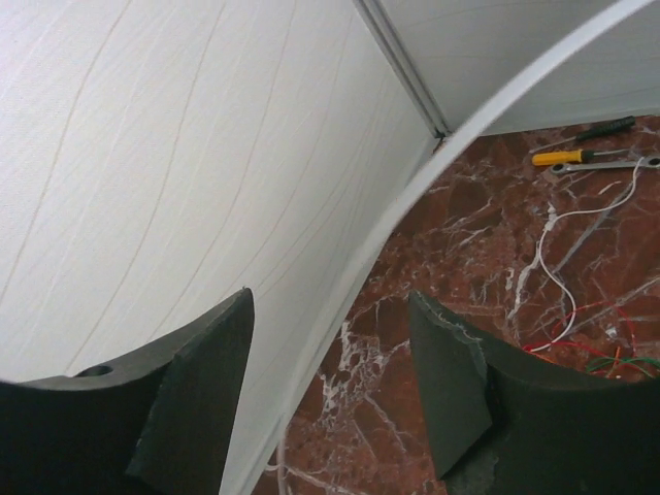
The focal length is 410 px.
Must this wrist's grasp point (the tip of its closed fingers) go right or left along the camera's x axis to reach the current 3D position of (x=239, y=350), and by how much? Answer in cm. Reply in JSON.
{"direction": "left", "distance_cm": 2.3}

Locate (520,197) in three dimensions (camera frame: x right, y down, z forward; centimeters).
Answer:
(29.7, -8.1, 63.2)

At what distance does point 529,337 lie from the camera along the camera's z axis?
498 millimetres

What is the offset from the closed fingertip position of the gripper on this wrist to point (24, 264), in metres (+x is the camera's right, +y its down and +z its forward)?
(-0.313, -0.002, 0.265)

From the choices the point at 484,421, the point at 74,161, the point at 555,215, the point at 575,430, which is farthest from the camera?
the point at 555,215

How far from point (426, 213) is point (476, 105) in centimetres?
25.6

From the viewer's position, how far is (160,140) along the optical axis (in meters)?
0.495

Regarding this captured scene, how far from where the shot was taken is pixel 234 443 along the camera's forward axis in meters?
0.619

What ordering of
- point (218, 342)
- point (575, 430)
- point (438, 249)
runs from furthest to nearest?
point (438, 249) > point (218, 342) > point (575, 430)

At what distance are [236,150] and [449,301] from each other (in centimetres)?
38.0

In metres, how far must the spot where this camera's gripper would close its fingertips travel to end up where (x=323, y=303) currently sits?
0.576

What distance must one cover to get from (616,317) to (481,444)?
18.80 inches

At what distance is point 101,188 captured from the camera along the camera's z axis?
0.456 metres

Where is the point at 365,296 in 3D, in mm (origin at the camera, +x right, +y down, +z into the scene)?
(60, 84, 711)

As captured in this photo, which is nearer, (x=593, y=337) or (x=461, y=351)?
(x=461, y=351)

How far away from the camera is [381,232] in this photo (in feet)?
2.576

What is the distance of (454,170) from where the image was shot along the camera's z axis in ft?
2.496

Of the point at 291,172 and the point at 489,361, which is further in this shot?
the point at 291,172

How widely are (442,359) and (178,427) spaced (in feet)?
0.209

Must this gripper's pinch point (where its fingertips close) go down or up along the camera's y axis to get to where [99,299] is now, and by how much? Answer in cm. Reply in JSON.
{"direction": "down", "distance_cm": 4.1}

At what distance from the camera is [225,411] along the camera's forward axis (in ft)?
0.371

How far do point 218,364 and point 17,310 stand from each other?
431mm

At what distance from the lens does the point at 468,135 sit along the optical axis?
79.8 centimetres

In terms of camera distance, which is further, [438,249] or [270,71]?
[438,249]

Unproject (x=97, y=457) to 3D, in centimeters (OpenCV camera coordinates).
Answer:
(-3.4, 3.0, 5.8)

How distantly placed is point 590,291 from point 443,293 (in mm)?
193

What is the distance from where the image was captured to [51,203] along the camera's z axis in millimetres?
424
